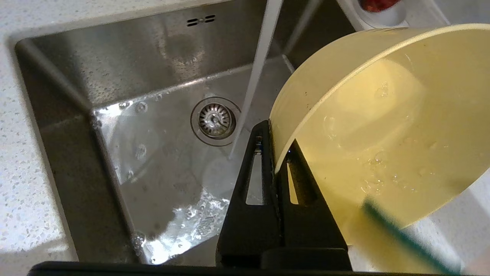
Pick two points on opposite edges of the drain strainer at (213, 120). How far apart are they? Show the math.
True span ≈ 11.2 cm
Edges: (207, 143), (220, 97)
Span in the image = √((220 - 207)² + (143 - 97)²) = 48 px
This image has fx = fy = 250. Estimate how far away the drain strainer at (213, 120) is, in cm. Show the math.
Depth = focal length · true span / span in the image = 250 · 11.2 / 48 = 58.3 cm
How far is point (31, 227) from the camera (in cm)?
23.9
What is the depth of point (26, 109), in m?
0.274
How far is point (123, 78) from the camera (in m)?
0.458
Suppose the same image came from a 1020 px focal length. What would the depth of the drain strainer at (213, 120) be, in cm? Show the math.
Depth = focal length · true span / span in the image = 1020 · 11.2 / 48 = 238.0 cm
